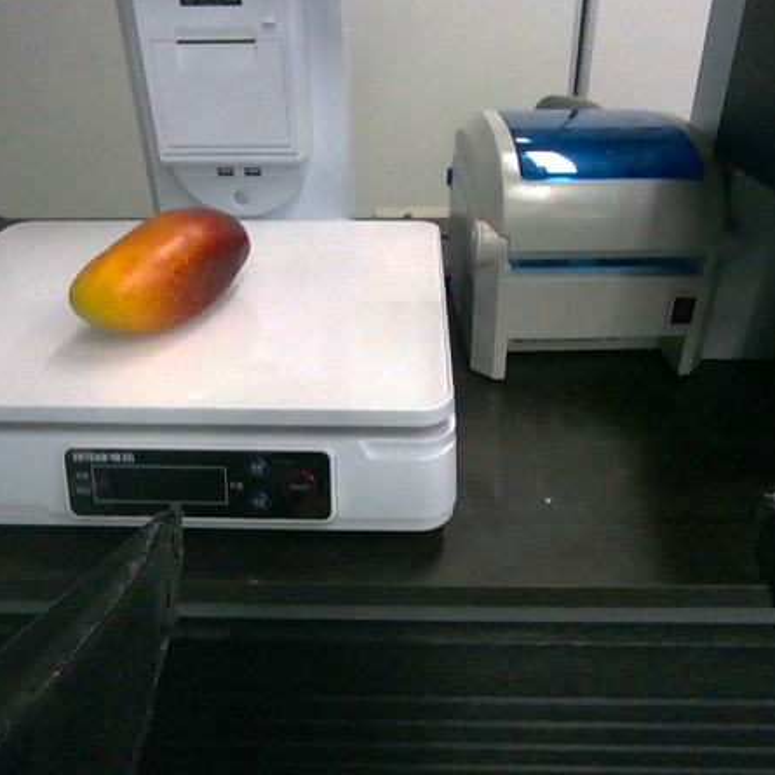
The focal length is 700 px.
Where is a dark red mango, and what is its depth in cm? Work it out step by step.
Position in the image: (161, 272)
Opposite edges: (130, 232), (196, 317)
Span in the image = √((196 - 130)² + (317 - 232)²) = 108 px
True span ≈ 5.8 cm
Depth = focal length × true span / span in the image = 700 × 5.8 / 108 = 37.6 cm
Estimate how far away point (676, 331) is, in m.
0.513
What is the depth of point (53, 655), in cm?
7.2
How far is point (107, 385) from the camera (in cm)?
35.4
